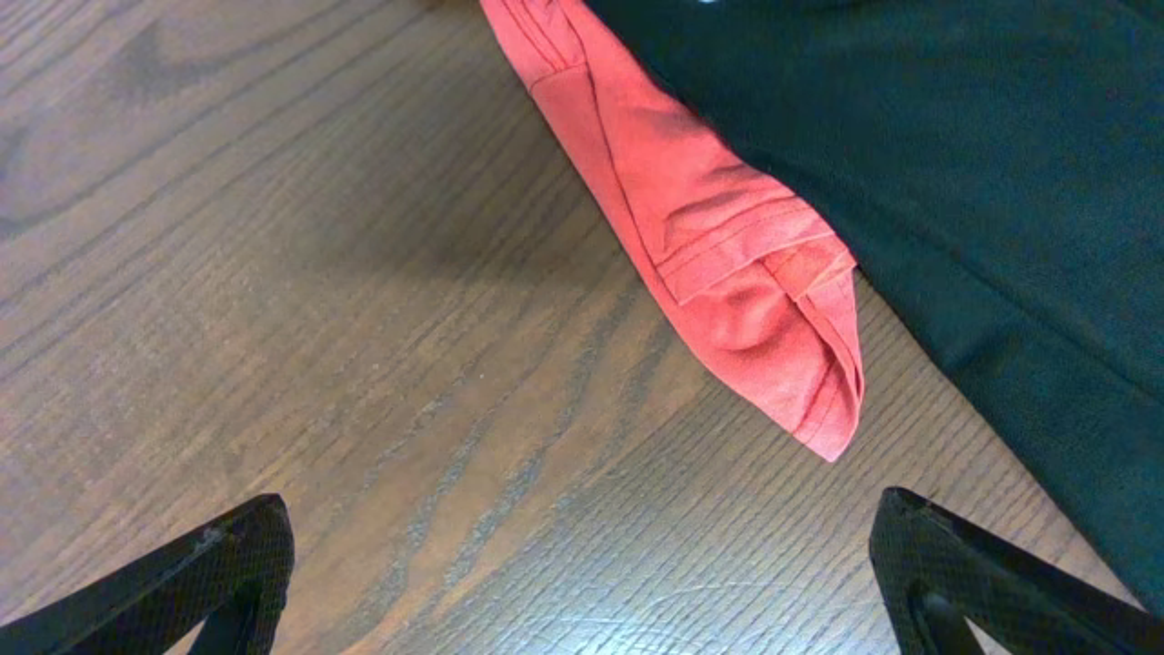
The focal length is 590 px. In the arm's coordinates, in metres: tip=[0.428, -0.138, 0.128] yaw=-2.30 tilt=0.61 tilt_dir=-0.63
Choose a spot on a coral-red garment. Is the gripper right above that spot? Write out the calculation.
Coral-red garment: pixel (741, 261)
Going straight down, the gripper lands at: (603, 476)
Error right in the picture ≈ 0.051 m
Error up in the picture ≈ 0.078 m
Picture right, in the arm's axes = (cos(yaw), sin(yaw)) = (cos(-2.30), sin(-2.30)) = (-0.666, -0.746)
Picture up, in the arm's axes = (-sin(yaw), cos(yaw)) = (0.746, -0.666)
Move = error right · picture right + error up · picture up = 0.051 · (-0.666, -0.746) + 0.078 · (0.746, -0.666) = (0.024, -0.090) m
Target = tip + move = (0.428, -0.138) + (0.024, -0.090) = (0.452, -0.228) m
Distance to move = √(0.024² + (-0.090)²) = 0.093 m
Lined up (within 0.02 m)? 0.093 ≥ 0.02, so no
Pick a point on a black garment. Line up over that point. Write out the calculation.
Black garment: pixel (955, 119)
Going straight down, the gripper lands at: (603, 476)
Error right in the picture ≈ 0.138 m
Error up in the picture ≈ 0.137 m
Picture right, in the arm's axes = (cos(yaw), sin(yaw)) = (cos(-2.30), sin(-2.30)) = (-0.666, -0.746)
Picture up, in the arm's axes = (-sin(yaw), cos(yaw)) = (0.746, -0.666)
Move = error right · picture right + error up · picture up = 0.138 · (-0.666, -0.746) + 0.137 · (0.746, -0.666) = (0.010, -0.194) m
Target = tip + move = (0.428, -0.138) + (0.010, -0.194) = (0.438, -0.332) m
Distance to move = √(0.010² + (-0.194)²) = 0.194 m
Lined up to begin with (within 0.02 m)? 0.194 ≥ 0.02, so no
